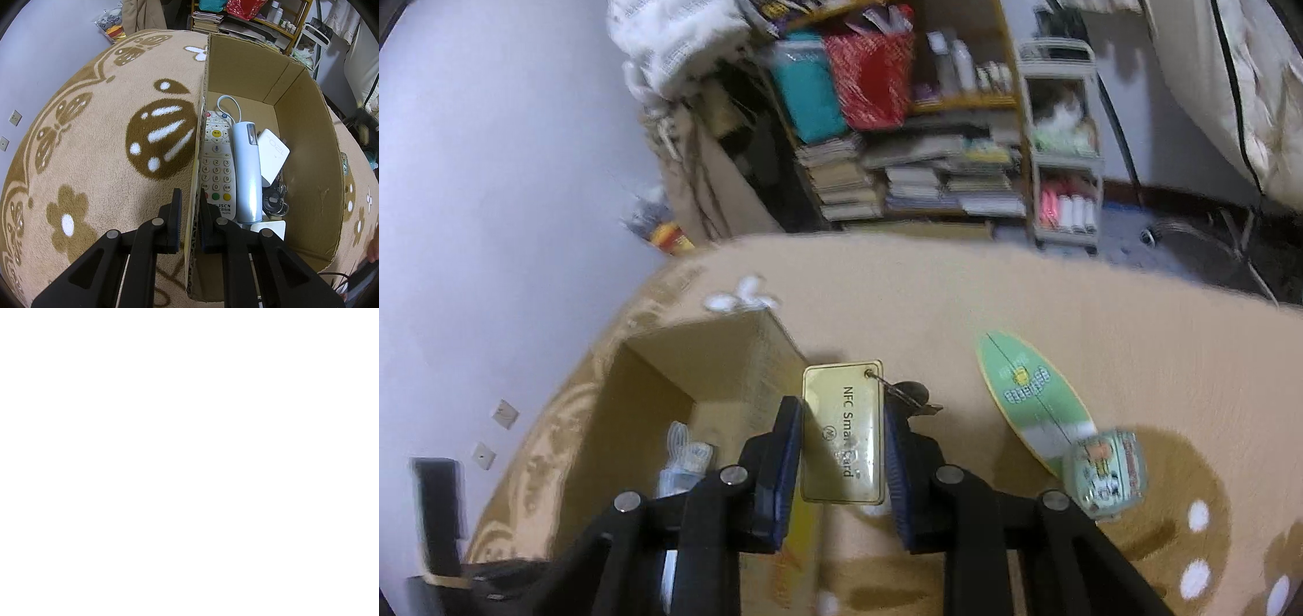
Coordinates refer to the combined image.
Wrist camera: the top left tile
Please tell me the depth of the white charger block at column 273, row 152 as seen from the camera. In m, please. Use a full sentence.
The white charger block at column 273, row 152 has a depth from the camera of 0.171 m.
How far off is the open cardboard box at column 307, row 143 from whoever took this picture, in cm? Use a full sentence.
Measured from the camera, the open cardboard box at column 307, row 143 is 14.4 cm away.
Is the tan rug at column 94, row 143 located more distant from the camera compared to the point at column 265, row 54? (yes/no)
Yes.
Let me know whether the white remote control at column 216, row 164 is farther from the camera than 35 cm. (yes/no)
No.
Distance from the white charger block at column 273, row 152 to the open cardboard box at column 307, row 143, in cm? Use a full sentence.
Measured in 3D, the distance from the open cardboard box at column 307, row 143 to the white charger block at column 273, row 152 is 5.0 cm.
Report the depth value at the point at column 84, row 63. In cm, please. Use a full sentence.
The camera sees the point at column 84, row 63 at a depth of 72.4 cm.
